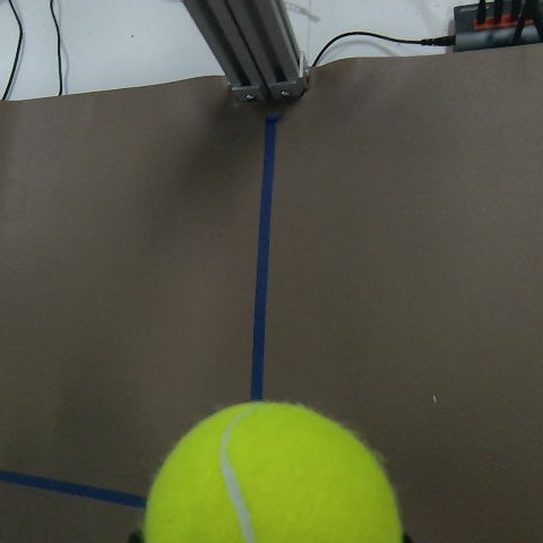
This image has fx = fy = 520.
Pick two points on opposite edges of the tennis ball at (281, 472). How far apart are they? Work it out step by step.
True size ≈ 6.1 cm
Edges: (160, 472), (384, 472)
Size in the image = 384 - 160 = 224 px
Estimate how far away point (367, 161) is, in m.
0.447
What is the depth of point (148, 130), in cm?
52.6
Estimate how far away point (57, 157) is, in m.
0.557
